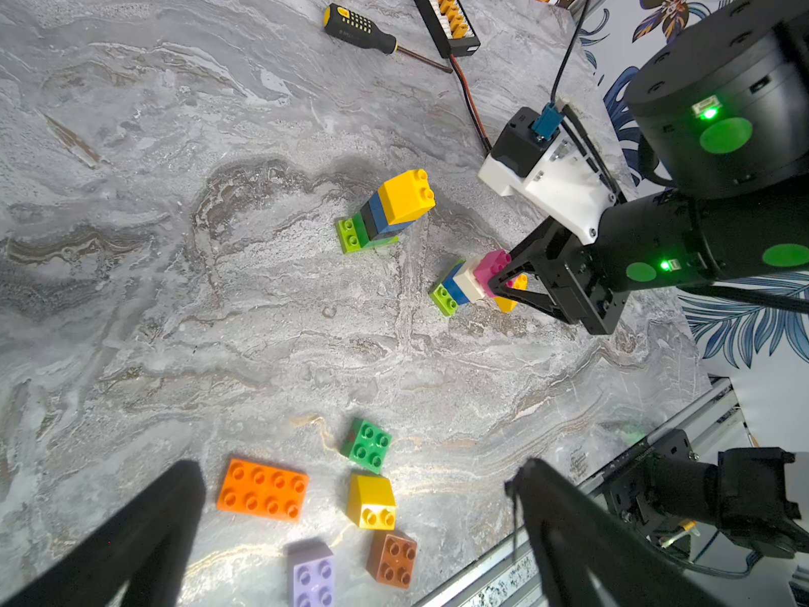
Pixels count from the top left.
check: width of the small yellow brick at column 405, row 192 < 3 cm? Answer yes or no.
no
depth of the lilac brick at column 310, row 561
25.1 cm
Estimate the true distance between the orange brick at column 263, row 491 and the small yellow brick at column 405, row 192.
24.4 cm
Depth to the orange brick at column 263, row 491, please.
25.6 cm
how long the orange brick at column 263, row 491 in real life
6.1 cm
